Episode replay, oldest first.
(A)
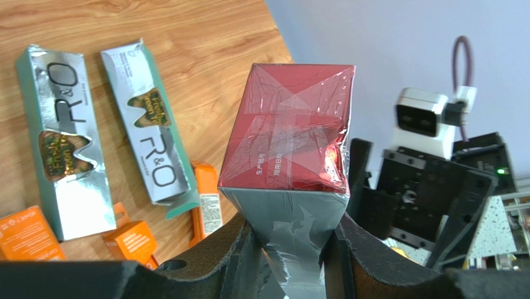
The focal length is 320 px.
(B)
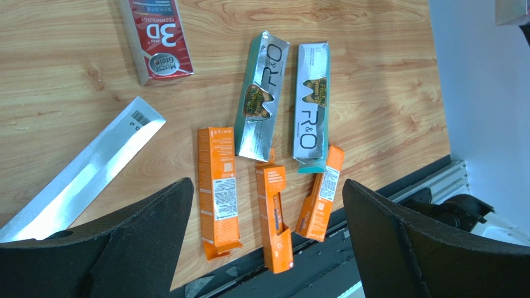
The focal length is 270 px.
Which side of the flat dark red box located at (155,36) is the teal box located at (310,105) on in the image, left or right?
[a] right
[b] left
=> a
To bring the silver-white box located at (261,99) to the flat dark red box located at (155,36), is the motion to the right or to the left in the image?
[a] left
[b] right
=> a
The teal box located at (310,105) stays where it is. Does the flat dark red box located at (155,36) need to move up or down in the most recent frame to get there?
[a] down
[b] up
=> a
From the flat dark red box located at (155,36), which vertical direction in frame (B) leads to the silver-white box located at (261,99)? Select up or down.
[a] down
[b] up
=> a
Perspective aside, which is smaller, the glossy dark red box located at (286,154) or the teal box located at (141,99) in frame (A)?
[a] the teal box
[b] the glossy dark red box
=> b
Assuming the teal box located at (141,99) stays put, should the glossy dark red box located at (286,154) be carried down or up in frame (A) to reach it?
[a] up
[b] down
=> a
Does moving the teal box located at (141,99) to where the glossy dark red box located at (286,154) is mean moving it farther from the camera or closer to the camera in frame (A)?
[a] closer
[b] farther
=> a
